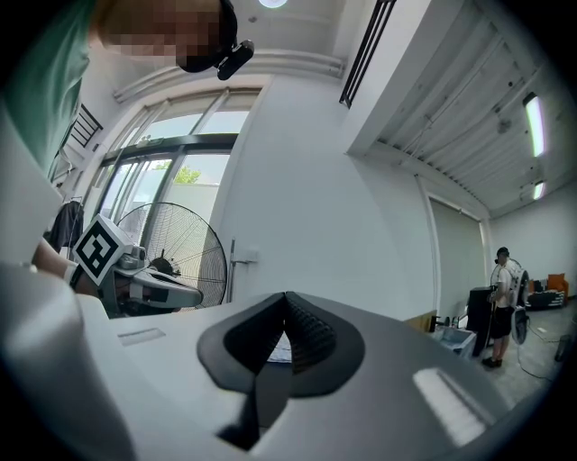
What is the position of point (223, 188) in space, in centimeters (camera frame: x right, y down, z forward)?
(-52.6, -30.2, 106.1)

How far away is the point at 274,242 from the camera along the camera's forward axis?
96.9 centimetres

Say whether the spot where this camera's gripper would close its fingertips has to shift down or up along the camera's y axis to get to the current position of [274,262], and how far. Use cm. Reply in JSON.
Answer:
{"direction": "down", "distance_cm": 21.2}

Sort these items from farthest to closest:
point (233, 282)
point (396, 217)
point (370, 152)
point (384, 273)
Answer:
point (370, 152) → point (396, 217) → point (384, 273) → point (233, 282)

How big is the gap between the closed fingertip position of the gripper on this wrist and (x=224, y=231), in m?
0.96

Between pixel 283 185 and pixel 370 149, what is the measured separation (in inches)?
44.44

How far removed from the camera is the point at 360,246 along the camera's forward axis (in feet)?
3.33

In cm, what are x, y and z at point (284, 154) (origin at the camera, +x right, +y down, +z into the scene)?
(-1.5, -67.4, 121.7)

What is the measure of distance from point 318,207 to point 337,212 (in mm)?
168

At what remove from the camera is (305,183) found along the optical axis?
44.82 inches

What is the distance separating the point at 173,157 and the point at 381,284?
9.051ft

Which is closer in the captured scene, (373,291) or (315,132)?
(373,291)

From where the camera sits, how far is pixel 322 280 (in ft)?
3.01

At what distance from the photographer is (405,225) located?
112.2 cm

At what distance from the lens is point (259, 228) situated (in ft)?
3.25

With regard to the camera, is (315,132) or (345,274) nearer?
(345,274)

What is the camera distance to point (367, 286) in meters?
0.93

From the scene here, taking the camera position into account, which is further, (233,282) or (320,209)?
(320,209)

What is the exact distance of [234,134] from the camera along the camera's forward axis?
1473 millimetres

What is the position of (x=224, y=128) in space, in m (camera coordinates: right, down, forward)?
(-0.900, -1.425, 1.661)

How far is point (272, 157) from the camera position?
1195mm

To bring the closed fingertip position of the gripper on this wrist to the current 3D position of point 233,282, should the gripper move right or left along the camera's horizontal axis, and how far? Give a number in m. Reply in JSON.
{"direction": "left", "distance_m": 0.349}

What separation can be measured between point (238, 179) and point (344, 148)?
1.17 metres

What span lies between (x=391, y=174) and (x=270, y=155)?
138.0 cm

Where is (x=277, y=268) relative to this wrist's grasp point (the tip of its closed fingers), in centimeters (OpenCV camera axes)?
(-5.4, 25.4, 81.1)

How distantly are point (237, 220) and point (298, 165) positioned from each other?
73.3cm

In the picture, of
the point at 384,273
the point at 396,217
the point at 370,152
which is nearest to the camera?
the point at 384,273
